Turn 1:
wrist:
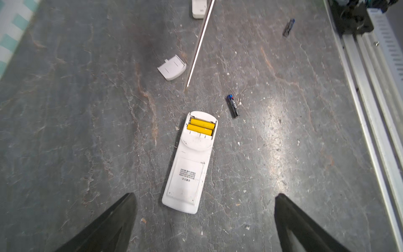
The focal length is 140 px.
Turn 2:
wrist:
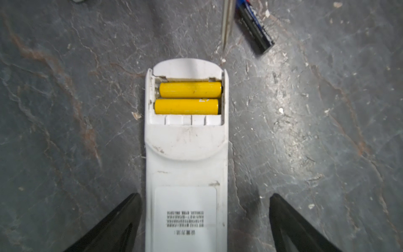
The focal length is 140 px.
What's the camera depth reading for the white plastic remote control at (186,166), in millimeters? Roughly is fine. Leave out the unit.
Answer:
92
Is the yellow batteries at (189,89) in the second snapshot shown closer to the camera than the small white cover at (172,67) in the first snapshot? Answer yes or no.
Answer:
yes
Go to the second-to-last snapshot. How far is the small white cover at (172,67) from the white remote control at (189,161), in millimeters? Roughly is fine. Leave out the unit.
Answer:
180
